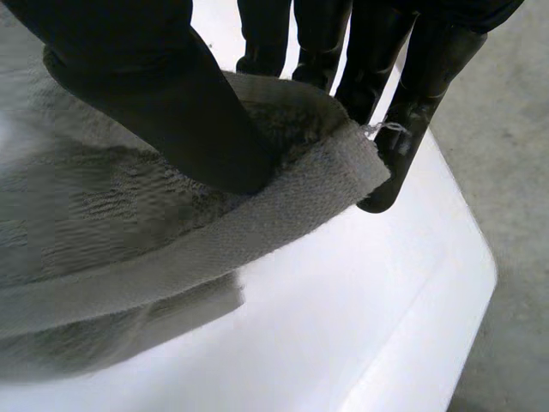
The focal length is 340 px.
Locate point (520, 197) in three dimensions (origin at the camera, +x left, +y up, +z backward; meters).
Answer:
(-0.436, 0.009, -0.587)

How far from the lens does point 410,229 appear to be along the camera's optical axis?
0.471 metres

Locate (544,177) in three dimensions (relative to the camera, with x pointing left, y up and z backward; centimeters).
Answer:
(-45.2, 4.3, -55.4)

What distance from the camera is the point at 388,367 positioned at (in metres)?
0.361

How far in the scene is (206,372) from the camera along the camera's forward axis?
0.237 meters

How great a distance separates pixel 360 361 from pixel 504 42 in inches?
20.95

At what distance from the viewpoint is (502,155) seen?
58.3 cm

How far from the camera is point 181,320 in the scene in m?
0.237

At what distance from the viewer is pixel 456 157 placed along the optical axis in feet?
2.073

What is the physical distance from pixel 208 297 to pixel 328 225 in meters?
0.163

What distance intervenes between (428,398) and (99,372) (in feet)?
1.220

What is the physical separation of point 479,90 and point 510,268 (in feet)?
1.109

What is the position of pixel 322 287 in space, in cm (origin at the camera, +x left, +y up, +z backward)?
(-5.0, -8.2, -33.2)

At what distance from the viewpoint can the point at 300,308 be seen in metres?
0.307

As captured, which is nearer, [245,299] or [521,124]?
[245,299]

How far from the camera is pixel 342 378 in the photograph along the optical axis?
316mm

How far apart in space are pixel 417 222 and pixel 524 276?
0.314 meters

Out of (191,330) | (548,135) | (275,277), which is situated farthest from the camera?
(548,135)

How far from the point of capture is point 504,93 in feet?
1.803

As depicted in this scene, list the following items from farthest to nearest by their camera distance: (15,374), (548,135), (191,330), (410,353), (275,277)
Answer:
(548,135), (410,353), (275,277), (191,330), (15,374)

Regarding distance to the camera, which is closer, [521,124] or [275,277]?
[275,277]

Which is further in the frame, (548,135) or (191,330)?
(548,135)

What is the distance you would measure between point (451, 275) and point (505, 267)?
0.220 metres
